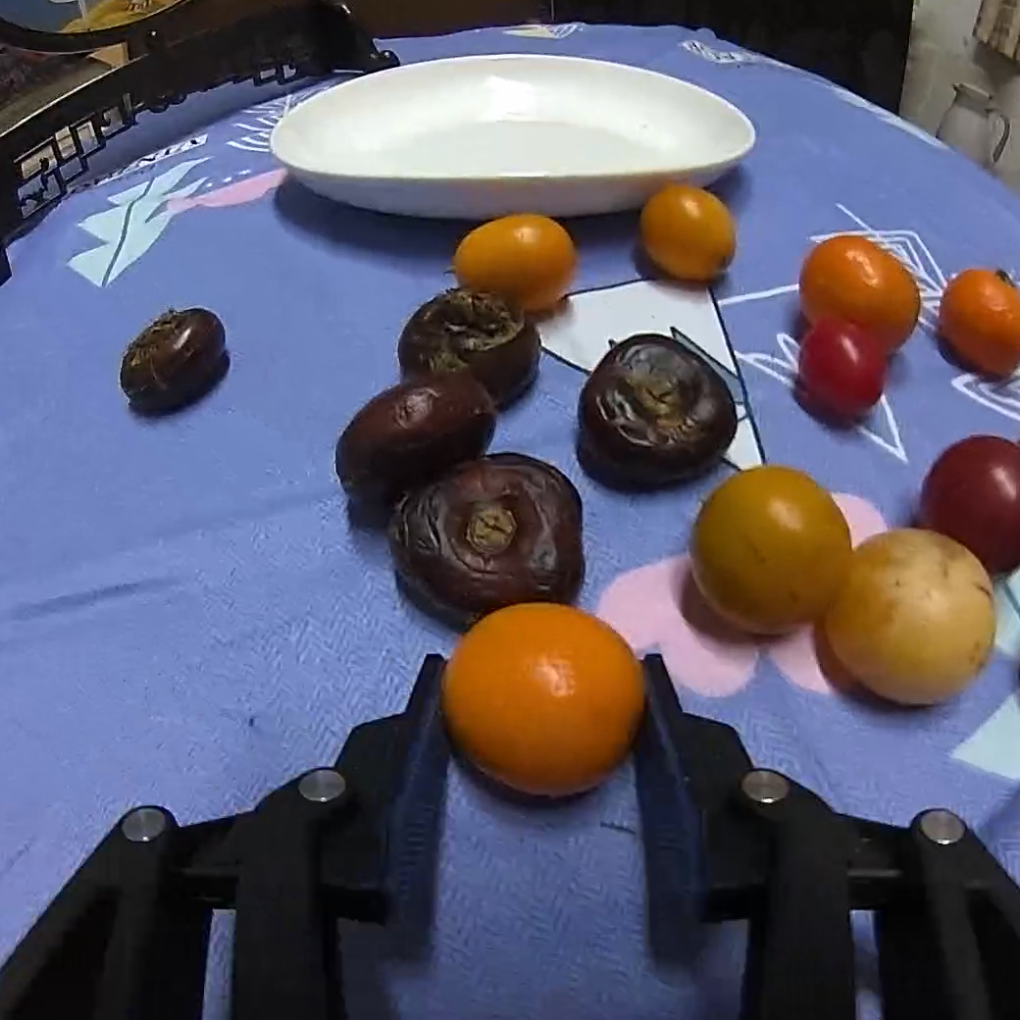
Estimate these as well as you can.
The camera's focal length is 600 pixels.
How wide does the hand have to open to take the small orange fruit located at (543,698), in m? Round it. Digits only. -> 0.04
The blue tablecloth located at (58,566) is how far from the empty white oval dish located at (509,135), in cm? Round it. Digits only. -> 31
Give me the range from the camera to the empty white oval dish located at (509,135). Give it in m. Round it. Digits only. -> 0.30
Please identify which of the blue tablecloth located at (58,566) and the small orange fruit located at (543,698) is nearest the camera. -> small orange fruit
